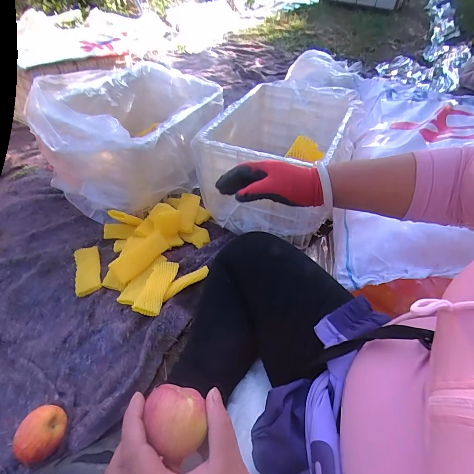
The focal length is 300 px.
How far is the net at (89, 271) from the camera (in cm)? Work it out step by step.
Opposite edges: (86, 247), (88, 295)
Physical span ≈ 12.2 cm
Span in pixels = √((88 - 86)² + (295 - 247)²) = 48 px
Depth = focal length × physical span / span in pixels = 300 × 12.2 / 48 = 76.2 cm
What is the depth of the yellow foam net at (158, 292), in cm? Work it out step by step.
Opposite edges: (167, 261), (143, 315)
Physical span ≈ 13.7 cm
Span in pixels = √((167 - 143)² + (315 - 261)²) = 59 px
Depth = focal length × physical span / span in pixels = 300 × 13.7 / 59 = 69.7 cm
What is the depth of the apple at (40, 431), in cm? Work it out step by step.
Opposite edges: (61, 407), (19, 461)
Physical span ≈ 11.7 cm
Span in pixels = √((61 - 19)² + (461 - 407)²) = 68 px
Depth = focal length × physical span / span in pixels = 300 × 11.7 / 68 = 51.6 cm
